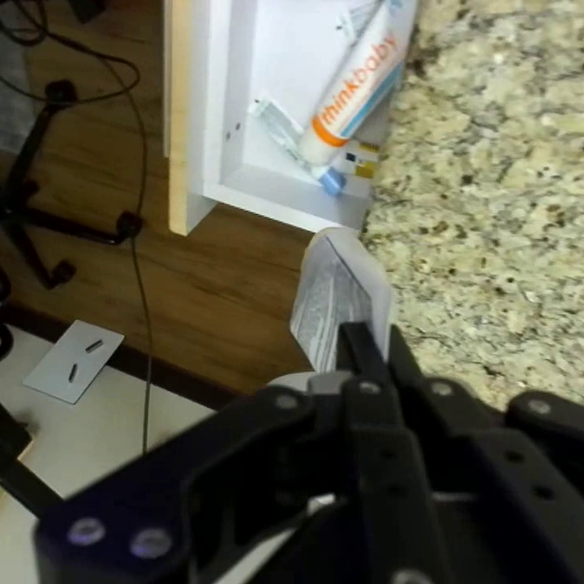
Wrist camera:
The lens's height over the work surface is 366mm.
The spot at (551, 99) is 0mm above the work surface.
